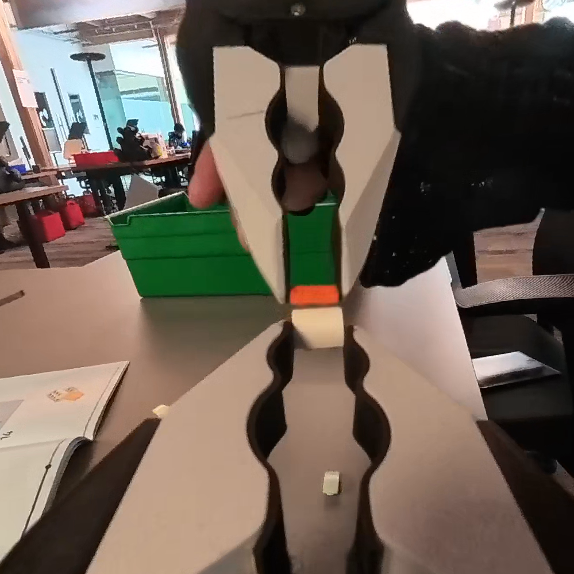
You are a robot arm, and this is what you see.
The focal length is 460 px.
Query: How far away does the small white brick at pixel (317, 325) sit from the point where this was shot? Round it.
Result: ~0.14 m.
Query: Give the depth of the point at (210, 347) relative to the camera. Round it.
Result: ~0.44 m.
Query: Let me know whether the point at (62, 543) is farther from the camera than 0.04 m. Answer yes or no.
Result: Yes.
Query: Judging from the image, how far is the small white brick at pixel (317, 325) from the point at (540, 36)? Round it.
Result: ~0.29 m.
Query: Which is more close to camera, the point at (428, 436) or the point at (477, 64)?
Result: The point at (428, 436).
